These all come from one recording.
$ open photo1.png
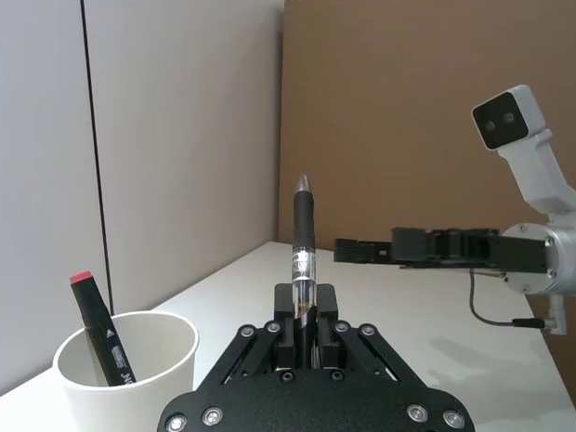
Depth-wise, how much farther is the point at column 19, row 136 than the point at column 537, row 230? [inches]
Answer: 2.4
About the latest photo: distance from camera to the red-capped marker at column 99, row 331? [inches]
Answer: 10.0
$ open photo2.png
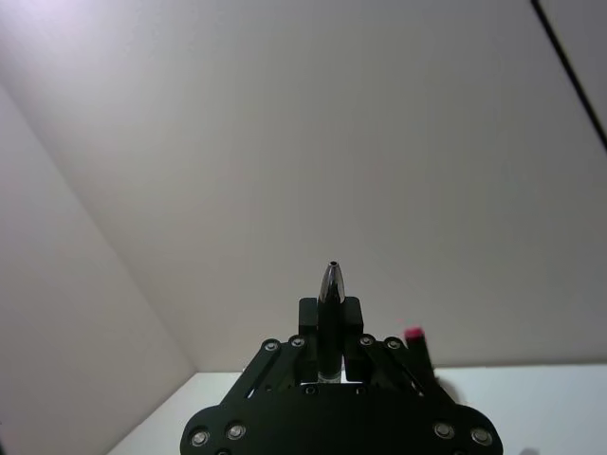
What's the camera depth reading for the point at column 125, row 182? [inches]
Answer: 29.0
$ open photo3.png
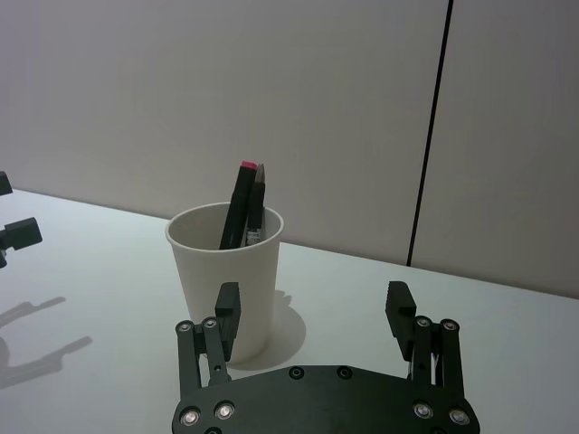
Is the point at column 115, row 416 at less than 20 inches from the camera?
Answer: Yep.
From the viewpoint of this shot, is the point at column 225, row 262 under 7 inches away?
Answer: Nope.
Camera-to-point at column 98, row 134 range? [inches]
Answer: 21.1
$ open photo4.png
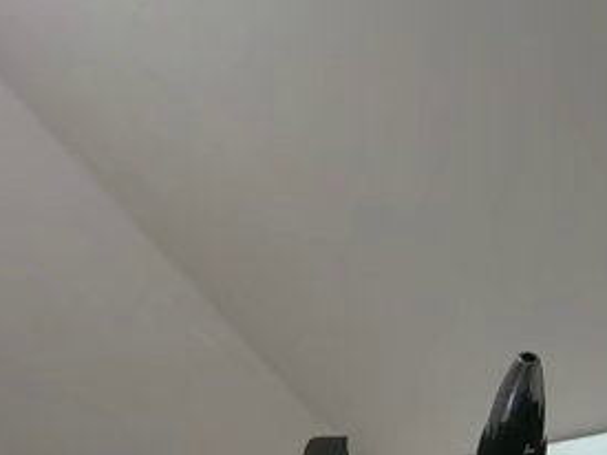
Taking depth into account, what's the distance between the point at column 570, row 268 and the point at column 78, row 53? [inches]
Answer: 20.4
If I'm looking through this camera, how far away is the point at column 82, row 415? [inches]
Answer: 36.5
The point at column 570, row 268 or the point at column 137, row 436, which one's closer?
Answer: point at column 570, row 268
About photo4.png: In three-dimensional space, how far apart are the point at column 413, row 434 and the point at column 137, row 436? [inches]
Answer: 11.4
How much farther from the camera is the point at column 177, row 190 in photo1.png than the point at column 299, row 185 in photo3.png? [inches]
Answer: 4.1
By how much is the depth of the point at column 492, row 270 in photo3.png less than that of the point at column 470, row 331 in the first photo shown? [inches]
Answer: 4.1
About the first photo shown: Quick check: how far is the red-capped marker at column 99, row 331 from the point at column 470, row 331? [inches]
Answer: 18.4
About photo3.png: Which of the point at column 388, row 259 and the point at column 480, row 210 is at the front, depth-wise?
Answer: point at column 480, row 210
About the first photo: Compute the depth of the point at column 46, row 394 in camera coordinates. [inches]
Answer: 13.9
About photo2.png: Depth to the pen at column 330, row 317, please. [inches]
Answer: 5.9
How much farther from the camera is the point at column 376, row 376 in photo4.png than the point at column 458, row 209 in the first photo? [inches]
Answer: 7.6
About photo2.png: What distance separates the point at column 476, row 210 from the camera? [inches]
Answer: 13.9
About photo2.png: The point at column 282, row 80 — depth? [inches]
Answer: 16.3
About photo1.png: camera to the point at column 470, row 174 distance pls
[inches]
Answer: 25.7
